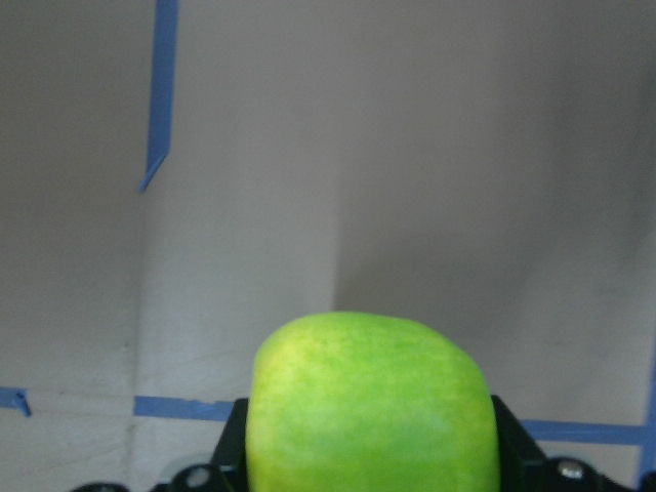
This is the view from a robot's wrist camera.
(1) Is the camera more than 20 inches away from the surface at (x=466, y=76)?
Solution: no
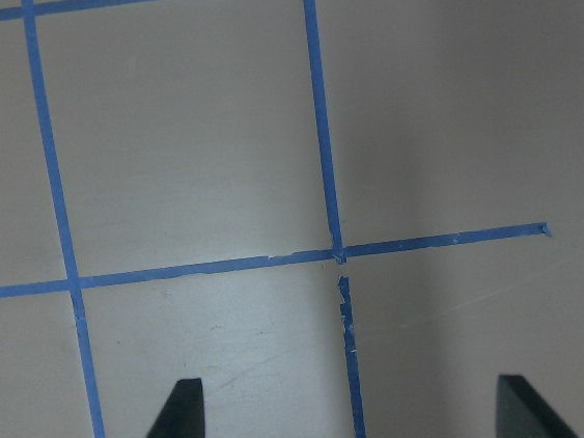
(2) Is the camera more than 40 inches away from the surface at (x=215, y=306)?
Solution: no
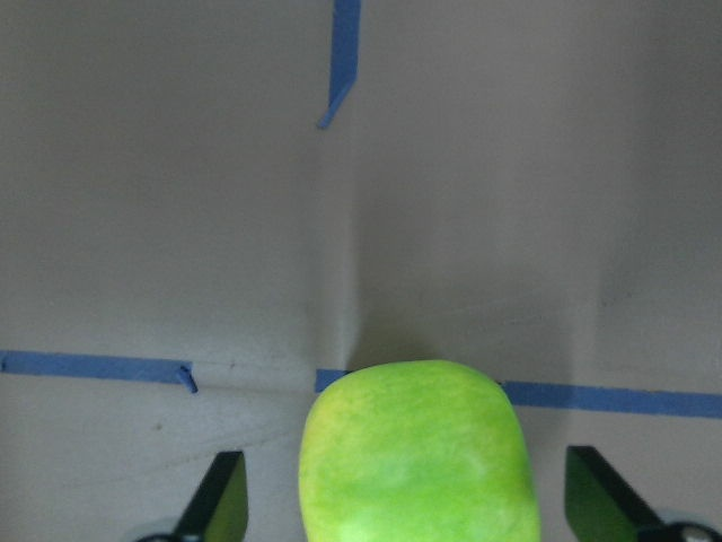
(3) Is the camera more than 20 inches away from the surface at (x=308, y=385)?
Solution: no
